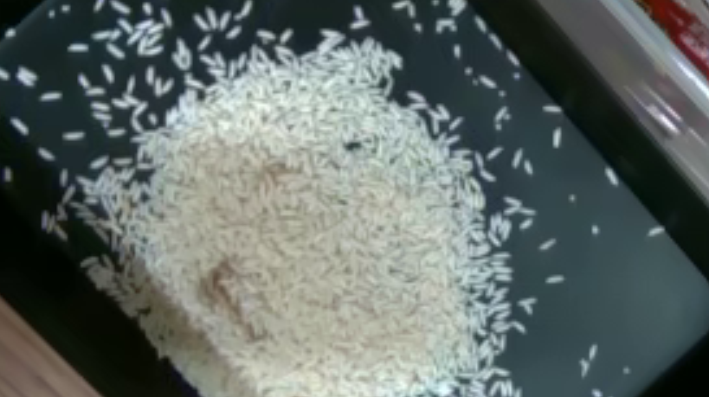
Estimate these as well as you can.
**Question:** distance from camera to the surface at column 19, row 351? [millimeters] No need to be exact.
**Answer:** approximately 328 mm

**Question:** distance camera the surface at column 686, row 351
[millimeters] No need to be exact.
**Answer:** approximately 302 mm

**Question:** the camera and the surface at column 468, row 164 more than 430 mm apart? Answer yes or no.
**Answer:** no

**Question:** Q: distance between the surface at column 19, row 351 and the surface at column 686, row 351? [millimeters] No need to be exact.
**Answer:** approximately 247 mm

